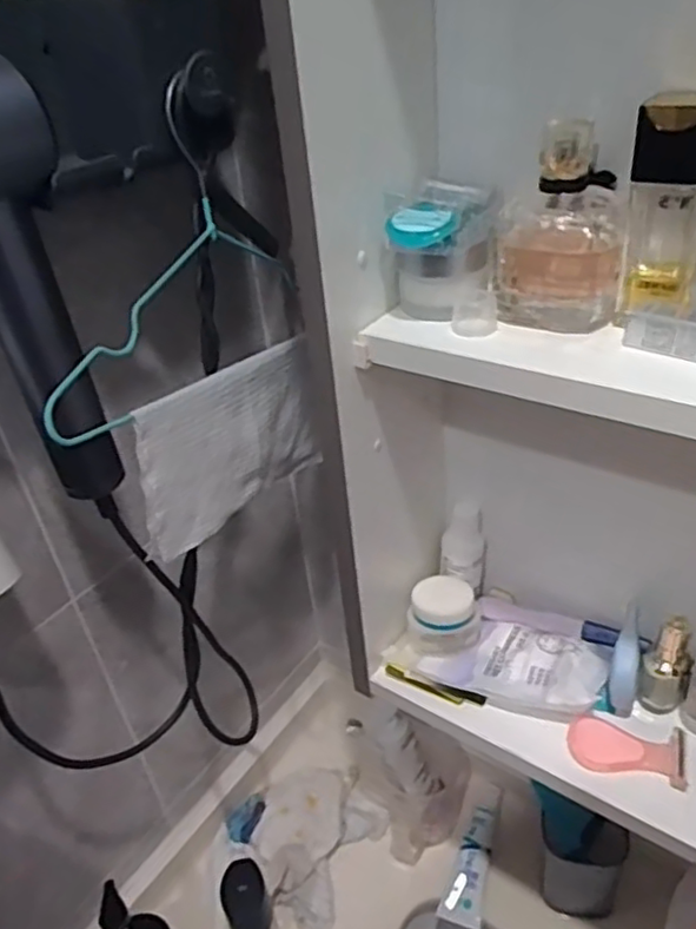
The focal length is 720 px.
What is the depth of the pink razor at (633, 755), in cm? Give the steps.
Edge pixels: (566, 741), (685, 760)
Real size across the line of sight ~ 8.3 cm
Size in the image = sqrt((685 - 566)**2 + (760 - 741)**2) = 121 px
Depth = focal length * real size / size in the image = 720 * 8.3 / 121 = 49.4 cm
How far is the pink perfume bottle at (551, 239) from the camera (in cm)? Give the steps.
Edge pixels: (559, 119), (558, 332)
Real size across the line of sight ~ 11.6 cm
Size in the image = sqrt((559 - 558)**2 + (332 - 119)**2) = 213 px
Depth = focal length * real size / size in the image = 720 * 11.6 / 213 = 39.2 cm
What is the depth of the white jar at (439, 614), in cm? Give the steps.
Edge pixels: (443, 574), (443, 653)
Real size across the line of sight ~ 6.3 cm
Size in the image = 653 - 574 = 79 px
Depth = focal length * real size / size in the image = 720 * 6.3 / 79 = 57.4 cm
